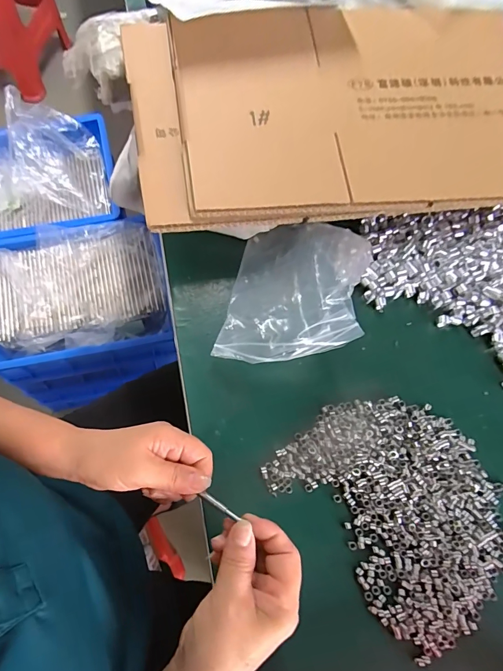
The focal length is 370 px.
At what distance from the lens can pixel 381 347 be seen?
0.45 metres

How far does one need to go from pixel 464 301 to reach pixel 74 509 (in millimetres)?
464

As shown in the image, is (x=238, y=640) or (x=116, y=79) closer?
(x=238, y=640)

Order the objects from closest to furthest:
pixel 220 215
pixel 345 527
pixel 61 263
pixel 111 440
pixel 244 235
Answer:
pixel 111 440, pixel 345 527, pixel 220 215, pixel 244 235, pixel 61 263

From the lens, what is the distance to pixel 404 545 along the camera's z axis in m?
0.35

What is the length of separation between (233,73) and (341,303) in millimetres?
306

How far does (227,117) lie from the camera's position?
456mm

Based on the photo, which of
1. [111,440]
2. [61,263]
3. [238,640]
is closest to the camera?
[238,640]

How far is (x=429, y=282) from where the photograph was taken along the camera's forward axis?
18.82 inches

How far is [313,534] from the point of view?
0.35m

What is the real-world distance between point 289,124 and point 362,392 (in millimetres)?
304

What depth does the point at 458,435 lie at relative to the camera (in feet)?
1.37

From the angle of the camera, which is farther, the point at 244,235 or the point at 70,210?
the point at 70,210

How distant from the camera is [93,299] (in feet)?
2.58

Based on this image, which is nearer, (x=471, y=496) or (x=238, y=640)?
(x=238, y=640)

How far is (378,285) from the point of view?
0.47m

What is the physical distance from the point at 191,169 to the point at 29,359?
520 mm

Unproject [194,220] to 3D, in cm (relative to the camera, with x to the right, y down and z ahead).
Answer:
(-6.7, -11.2, 40.9)

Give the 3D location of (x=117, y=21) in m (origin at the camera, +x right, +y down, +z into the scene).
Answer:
(-0.185, -0.393, 0.534)

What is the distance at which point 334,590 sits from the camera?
0.33 meters

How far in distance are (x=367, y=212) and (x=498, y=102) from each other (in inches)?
8.55

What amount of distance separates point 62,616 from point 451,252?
515 mm

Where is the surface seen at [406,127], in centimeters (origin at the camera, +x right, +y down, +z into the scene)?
(15.9, -22.0, 50.9)
